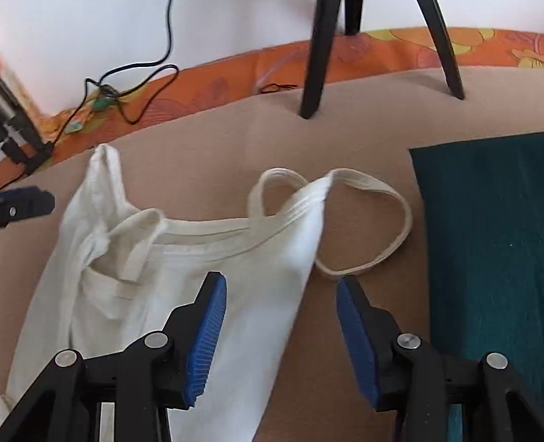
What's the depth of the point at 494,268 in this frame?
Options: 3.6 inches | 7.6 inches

3.6 inches

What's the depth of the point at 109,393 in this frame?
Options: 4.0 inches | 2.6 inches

2.6 inches

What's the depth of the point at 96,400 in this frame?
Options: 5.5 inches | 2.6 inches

2.6 inches

